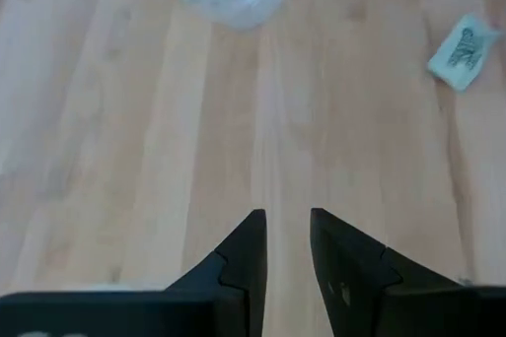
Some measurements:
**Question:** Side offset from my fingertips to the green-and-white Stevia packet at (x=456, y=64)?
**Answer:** 13.8 cm right, more or less.

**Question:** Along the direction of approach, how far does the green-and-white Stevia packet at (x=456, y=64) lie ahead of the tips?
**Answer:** Looks like 15.1 cm.

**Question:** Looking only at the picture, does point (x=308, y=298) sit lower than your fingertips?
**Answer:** Yes.

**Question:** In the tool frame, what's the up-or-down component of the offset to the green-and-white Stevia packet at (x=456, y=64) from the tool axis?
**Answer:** A correction of 4.4 cm up.

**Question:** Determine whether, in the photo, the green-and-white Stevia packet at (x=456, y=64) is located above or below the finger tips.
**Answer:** The green-and-white Stevia packet at (x=456, y=64) appears above the finger tips in the photo.

